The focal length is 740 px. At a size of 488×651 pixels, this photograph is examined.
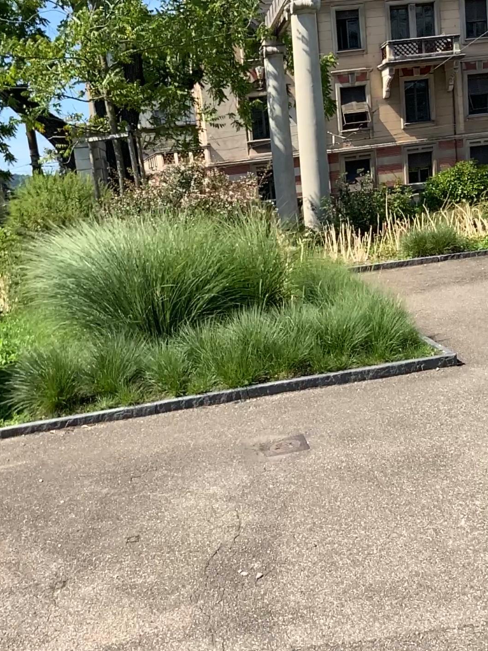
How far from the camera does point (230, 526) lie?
3.31 meters

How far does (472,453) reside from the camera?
3.72 meters

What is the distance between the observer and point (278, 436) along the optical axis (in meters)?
4.41

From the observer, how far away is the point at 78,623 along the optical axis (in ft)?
8.93

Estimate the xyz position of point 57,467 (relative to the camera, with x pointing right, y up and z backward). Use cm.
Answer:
(-110, -84, -438)

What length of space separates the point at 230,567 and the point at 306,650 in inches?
25.3

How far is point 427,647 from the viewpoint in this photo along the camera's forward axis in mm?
2285

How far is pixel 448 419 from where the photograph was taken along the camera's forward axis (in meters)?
4.26

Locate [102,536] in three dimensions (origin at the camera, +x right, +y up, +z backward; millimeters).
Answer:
(-647, -968, -3388)

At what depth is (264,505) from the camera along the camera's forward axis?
3.47 meters

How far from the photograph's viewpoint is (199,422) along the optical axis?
4.96 meters

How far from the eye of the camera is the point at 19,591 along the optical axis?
300cm

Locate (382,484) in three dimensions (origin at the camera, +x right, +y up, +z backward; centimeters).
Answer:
(66, -76, -351)
